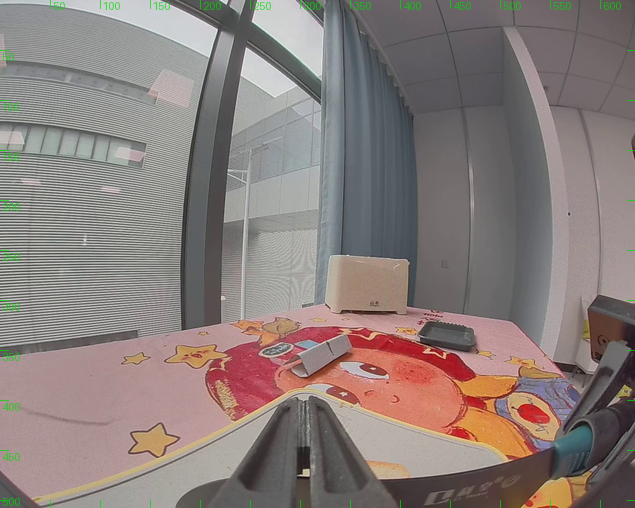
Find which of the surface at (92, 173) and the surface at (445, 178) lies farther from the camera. The surface at (445, 178).
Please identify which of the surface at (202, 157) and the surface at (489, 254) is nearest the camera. The surface at (202, 157).
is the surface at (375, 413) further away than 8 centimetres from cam Yes.
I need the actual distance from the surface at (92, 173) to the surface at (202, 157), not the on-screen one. 36.5 centimetres.
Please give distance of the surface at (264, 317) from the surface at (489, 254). 256.0 centimetres.
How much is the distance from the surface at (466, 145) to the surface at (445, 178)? 47.6 centimetres.
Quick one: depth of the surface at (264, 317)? 51.8 centimetres.
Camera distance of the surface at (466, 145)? 236.7 centimetres.
